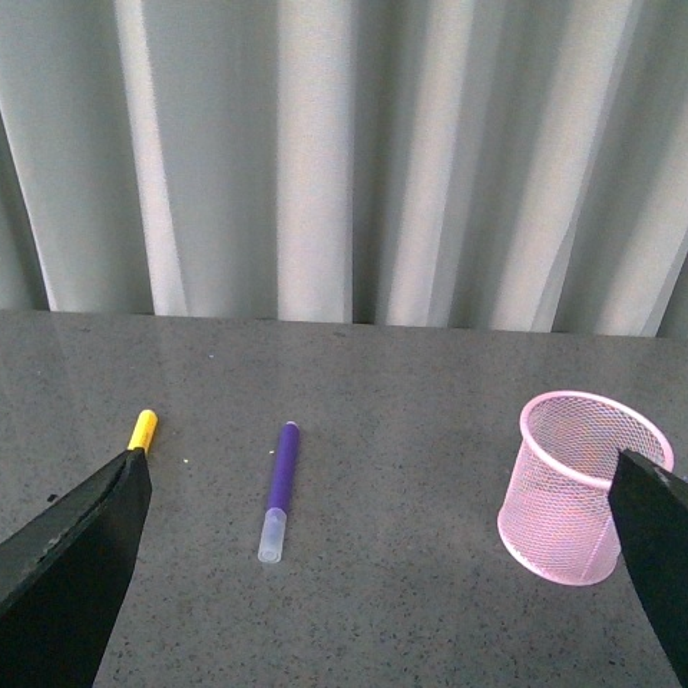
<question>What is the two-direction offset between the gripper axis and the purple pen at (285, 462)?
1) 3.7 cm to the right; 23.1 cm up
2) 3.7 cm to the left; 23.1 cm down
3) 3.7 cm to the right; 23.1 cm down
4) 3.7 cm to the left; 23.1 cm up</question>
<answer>2</answer>
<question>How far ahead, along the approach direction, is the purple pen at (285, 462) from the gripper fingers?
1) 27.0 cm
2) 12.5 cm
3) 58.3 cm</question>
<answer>1</answer>
